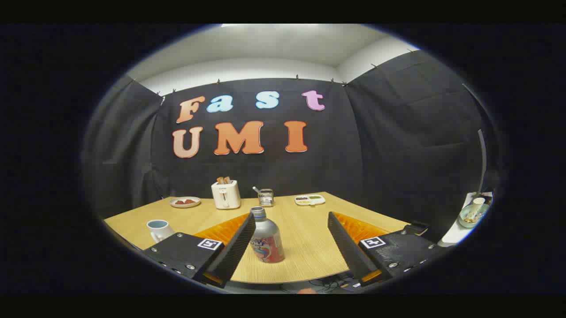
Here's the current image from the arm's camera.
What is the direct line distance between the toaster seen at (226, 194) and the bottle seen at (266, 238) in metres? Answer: Around 0.512 metres.
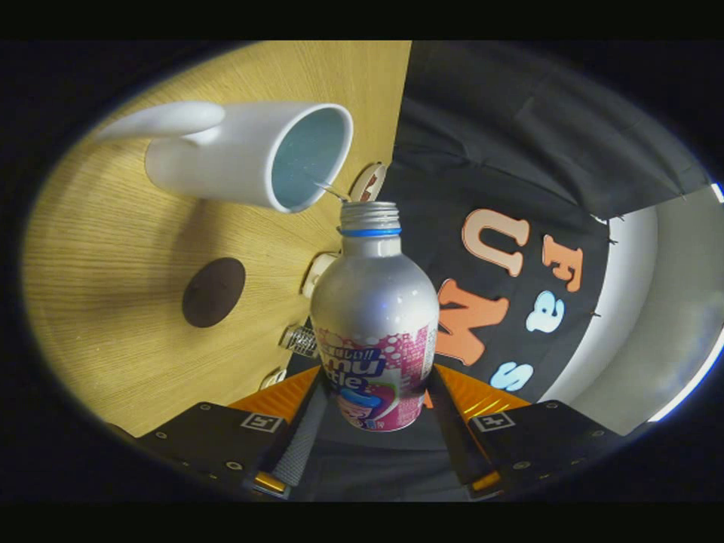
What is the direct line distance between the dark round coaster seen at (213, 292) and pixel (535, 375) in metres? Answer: Around 1.070 metres.
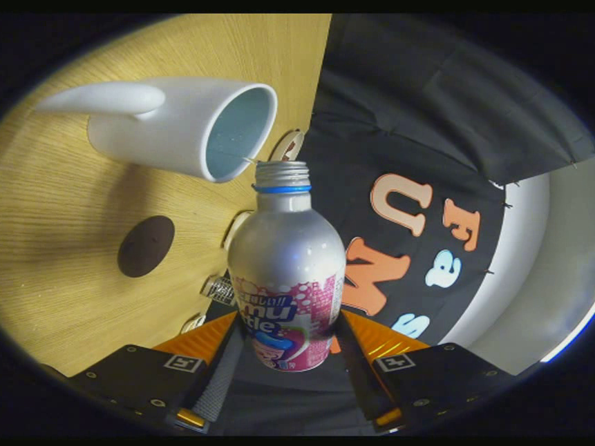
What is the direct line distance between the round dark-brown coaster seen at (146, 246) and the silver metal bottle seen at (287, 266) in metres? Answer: Around 0.254 metres.
